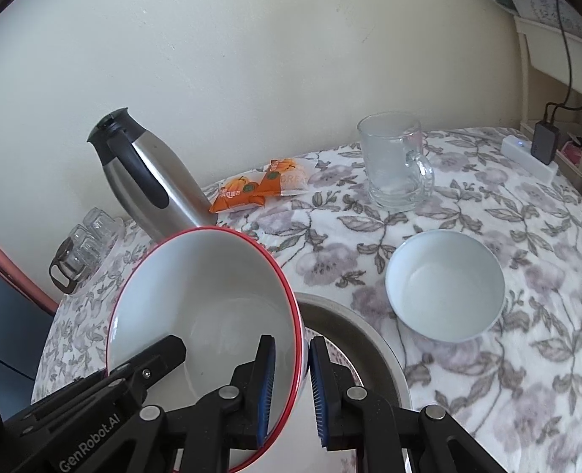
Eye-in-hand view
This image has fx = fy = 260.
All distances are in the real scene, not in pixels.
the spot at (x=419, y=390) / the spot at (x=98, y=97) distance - 778 millimetres.
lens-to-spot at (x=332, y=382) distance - 77 millimetres.
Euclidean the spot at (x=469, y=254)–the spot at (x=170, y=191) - 405 millimetres.
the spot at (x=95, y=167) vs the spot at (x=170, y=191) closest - The spot at (x=170, y=191).
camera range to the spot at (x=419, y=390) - 181 millimetres.
